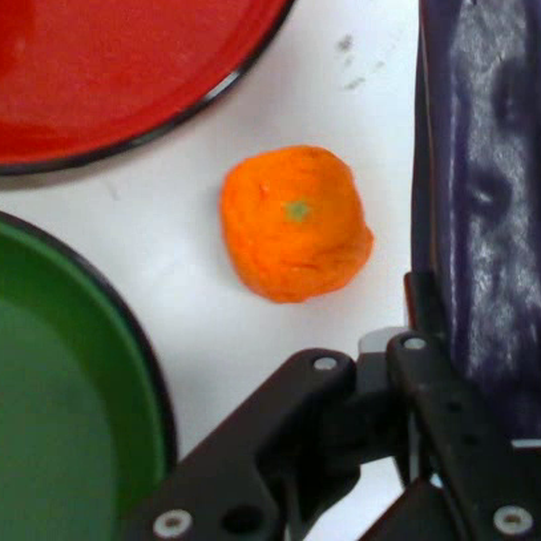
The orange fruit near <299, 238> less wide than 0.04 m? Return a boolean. False
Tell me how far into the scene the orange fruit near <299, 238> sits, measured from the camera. The camera sees the orange fruit near <299, 238> at a depth of 0.290 m.
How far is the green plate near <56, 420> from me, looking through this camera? From where the picture was taken, the green plate near <56, 420> is about 0.315 m away.
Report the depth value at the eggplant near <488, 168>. The distance from the camera to the eggplant near <488, 168> is 0.175 m.
